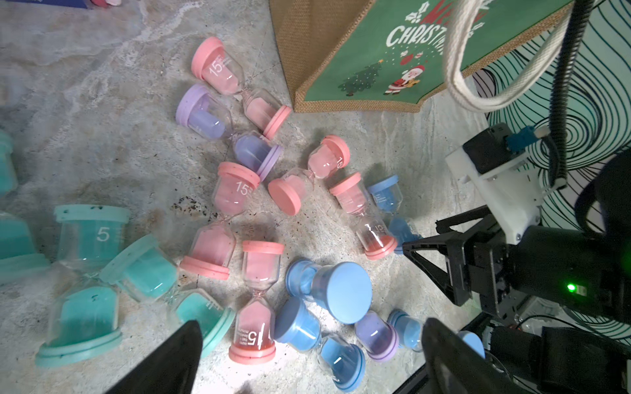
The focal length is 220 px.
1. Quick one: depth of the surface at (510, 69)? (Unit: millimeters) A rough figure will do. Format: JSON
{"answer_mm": 517}
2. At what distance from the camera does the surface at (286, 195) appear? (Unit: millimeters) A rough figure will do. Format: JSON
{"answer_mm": 229}
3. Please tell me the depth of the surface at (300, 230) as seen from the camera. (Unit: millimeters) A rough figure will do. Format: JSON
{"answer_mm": 273}
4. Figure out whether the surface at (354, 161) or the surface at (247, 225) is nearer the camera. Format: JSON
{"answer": "surface at (247, 225)"}
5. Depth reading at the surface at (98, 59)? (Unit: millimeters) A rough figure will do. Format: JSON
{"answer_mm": 211}
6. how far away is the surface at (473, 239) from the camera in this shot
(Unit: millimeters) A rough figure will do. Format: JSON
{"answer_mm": 215}
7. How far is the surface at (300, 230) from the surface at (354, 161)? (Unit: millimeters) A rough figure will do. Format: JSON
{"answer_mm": 130}
